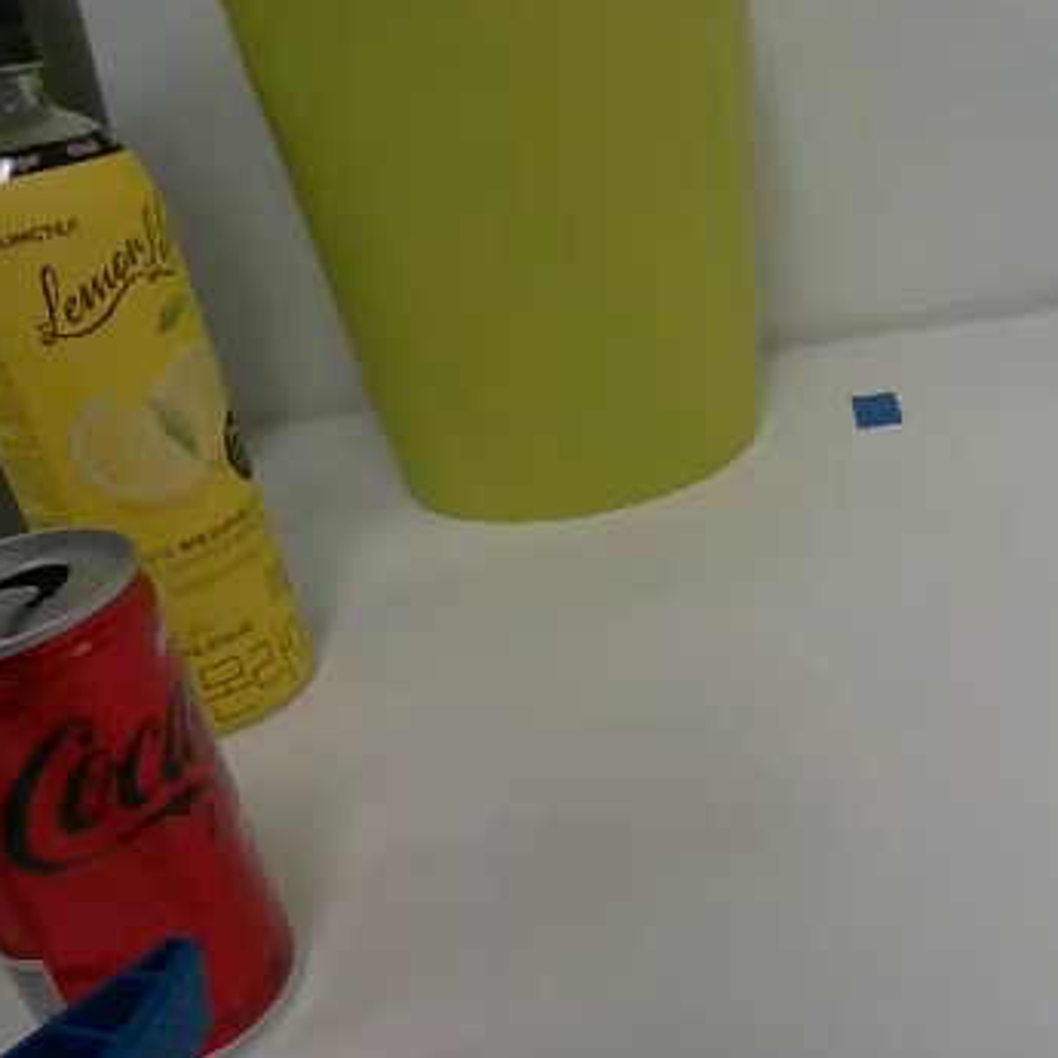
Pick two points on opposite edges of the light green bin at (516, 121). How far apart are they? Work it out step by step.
Actual size ≈ 16.8 cm
Edge pixels: (303, 210), (750, 114)
Size in the image = √((750 - 303)² + (210 - 114)²) = 457 px
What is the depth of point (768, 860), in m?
0.279
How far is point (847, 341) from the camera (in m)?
0.602
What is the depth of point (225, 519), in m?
0.341
